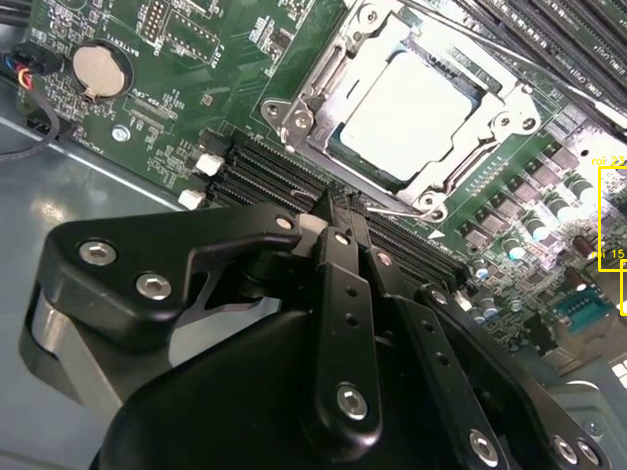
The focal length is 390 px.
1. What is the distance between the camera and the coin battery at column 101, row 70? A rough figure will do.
0.15m
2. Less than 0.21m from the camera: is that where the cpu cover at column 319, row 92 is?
Yes
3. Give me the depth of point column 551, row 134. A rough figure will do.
0.17m
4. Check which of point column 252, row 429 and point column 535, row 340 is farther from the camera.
Point column 535, row 340
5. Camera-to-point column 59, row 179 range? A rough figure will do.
0.16m
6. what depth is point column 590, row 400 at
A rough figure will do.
0.19m
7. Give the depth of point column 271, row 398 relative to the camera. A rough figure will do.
0.07m
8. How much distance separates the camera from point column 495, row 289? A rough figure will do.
0.22m
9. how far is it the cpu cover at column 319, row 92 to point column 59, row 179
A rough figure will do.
0.12m
